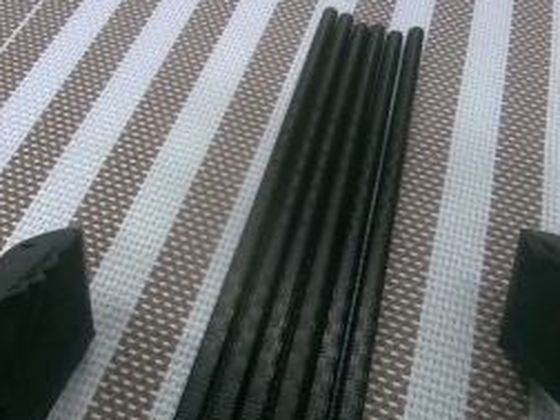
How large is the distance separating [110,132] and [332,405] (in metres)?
0.083

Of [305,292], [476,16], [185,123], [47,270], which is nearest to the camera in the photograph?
[47,270]

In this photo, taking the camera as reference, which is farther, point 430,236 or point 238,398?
point 430,236

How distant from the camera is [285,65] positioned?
0.444ft

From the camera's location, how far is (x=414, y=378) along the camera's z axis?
0.315 feet

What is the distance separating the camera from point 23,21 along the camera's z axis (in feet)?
0.451

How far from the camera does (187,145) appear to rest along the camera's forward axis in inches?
4.71

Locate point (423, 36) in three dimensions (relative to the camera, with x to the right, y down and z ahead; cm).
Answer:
(4.1, -5.0, 14.1)

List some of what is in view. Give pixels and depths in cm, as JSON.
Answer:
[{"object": "striped placemat", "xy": [116, 152], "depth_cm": 11.7}]

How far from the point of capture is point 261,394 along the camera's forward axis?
9.0cm

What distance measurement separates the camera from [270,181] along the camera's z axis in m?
0.113

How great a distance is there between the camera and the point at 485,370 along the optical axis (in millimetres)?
98

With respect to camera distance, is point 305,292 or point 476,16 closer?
point 305,292

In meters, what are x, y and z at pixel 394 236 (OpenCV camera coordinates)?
(0.026, 0.006, 0.112)

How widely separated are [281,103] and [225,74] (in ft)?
0.059

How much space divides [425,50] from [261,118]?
2.14 inches

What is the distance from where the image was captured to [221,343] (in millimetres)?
94
